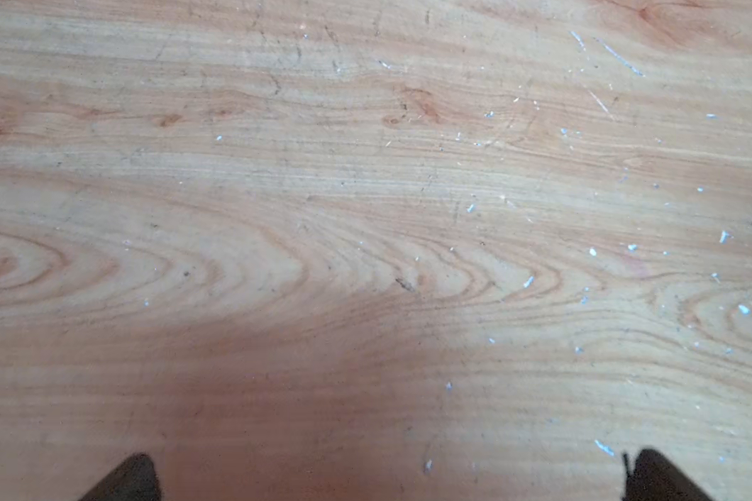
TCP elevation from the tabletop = 6.0 centimeters
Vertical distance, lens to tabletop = 16.7 centimeters
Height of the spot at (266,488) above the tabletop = 0.0 centimeters
